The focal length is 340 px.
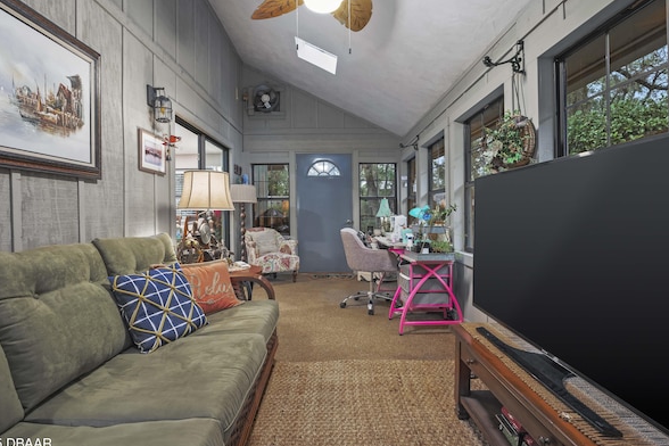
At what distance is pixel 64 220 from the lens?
1.73 m

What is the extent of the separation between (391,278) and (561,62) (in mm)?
3711

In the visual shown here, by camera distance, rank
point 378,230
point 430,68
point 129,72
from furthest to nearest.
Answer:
1. point 378,230
2. point 430,68
3. point 129,72

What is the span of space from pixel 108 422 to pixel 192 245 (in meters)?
1.87

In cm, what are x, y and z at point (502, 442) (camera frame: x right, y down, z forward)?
(64, 83, 131)

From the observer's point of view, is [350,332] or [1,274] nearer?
[1,274]

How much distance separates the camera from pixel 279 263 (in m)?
5.14

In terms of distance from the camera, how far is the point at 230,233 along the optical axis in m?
4.97

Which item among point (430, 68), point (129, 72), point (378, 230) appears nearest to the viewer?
point (129, 72)

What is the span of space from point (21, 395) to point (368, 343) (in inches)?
88.5

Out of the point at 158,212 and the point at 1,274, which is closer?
the point at 1,274

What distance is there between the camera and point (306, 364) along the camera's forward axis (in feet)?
7.94

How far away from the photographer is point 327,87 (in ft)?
17.1

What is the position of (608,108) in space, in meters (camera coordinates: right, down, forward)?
(1.41, -0.59, 1.79)

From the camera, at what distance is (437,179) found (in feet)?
14.6

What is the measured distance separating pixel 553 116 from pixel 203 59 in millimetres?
3488

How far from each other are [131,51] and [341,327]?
2791mm

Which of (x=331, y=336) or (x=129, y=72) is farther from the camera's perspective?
(x=331, y=336)

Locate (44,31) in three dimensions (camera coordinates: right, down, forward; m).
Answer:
(-1.35, -0.90, 1.55)

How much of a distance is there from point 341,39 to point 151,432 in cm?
376

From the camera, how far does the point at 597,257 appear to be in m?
1.03

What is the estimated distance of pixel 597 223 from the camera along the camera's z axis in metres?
1.04

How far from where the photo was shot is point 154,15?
265 centimetres
